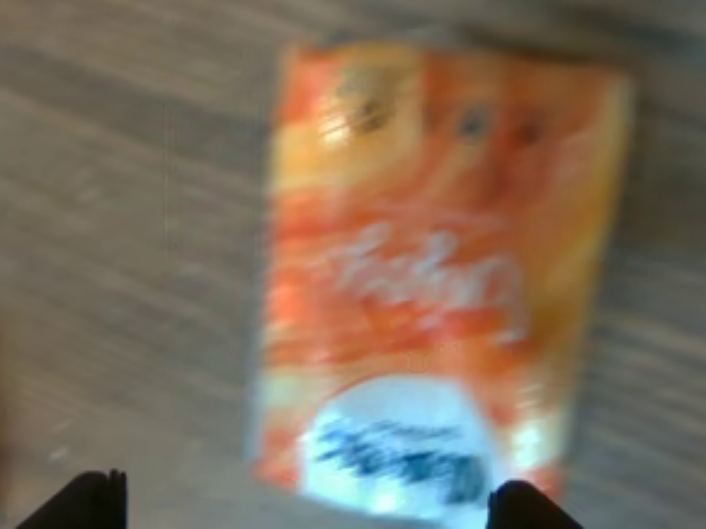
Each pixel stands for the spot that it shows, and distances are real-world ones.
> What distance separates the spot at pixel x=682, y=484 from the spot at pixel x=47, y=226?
Around 0.13 m
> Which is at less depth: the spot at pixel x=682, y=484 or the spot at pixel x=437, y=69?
The spot at pixel x=437, y=69
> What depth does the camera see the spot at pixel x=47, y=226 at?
Around 0.17 m
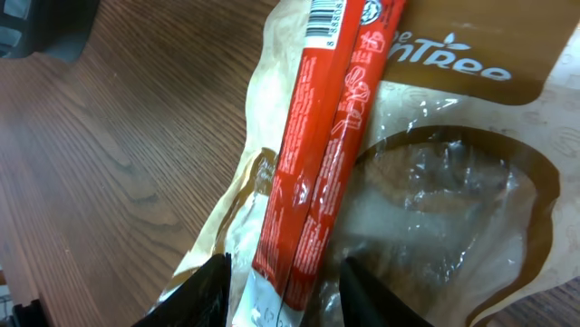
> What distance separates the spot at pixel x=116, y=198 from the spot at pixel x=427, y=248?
Around 0.23 m
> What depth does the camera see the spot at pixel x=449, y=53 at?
Around 0.08 m
